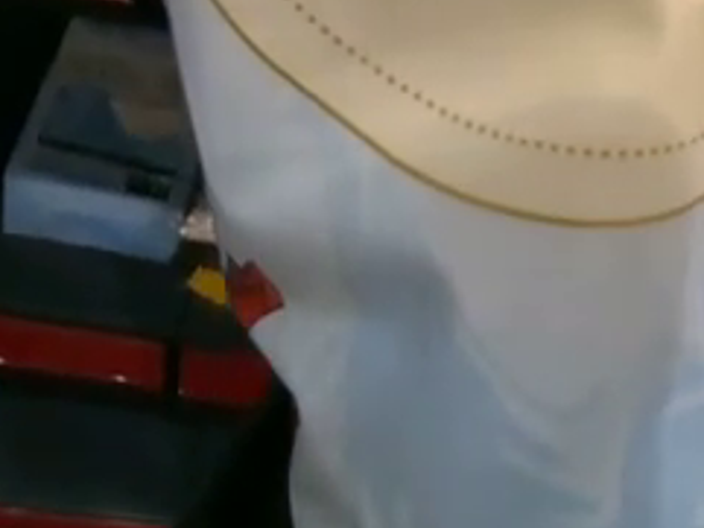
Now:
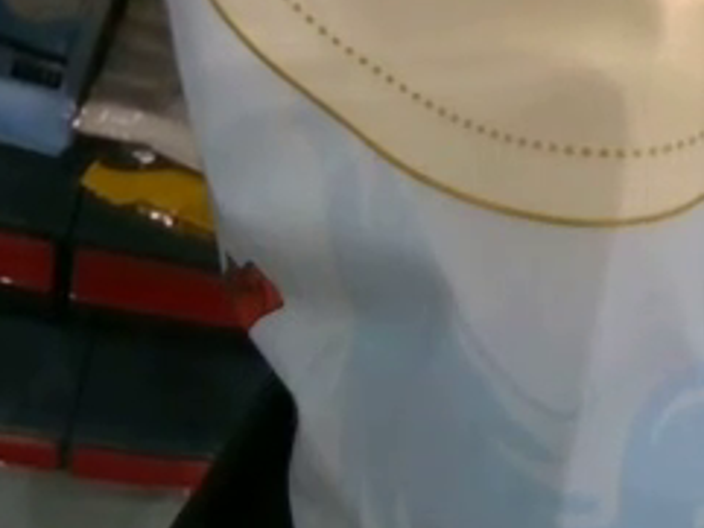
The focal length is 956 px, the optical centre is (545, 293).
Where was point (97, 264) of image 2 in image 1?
[203, 361]
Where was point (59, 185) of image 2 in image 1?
[169, 289]
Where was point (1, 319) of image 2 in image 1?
[118, 411]
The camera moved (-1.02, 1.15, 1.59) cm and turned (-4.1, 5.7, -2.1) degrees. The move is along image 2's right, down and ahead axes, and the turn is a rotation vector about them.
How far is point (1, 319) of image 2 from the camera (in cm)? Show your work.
In image 1: (118, 411)
Lens distortion: small
Without the rotation = (118, 411) rotated by (4.1, -5.7, 2.1) degrees = (-2, 328)
Parallax in y = 328 − 319 = 9 px, too small to triangulate
Depth by eye ≈ 95.8 cm
